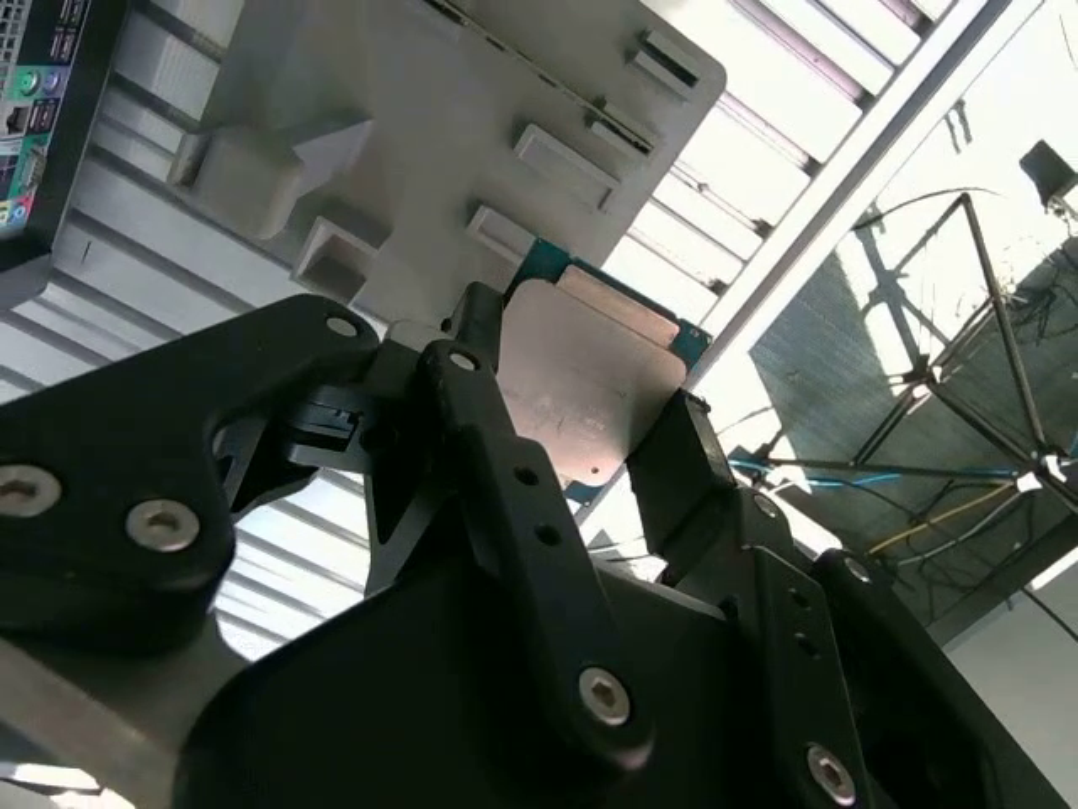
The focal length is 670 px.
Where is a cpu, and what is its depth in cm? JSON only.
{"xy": [592, 380], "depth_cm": 14.5}
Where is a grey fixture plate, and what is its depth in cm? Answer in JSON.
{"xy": [421, 120], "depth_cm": 33.9}
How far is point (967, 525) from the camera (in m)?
1.49
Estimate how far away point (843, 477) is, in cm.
130.8
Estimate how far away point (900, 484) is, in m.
1.43
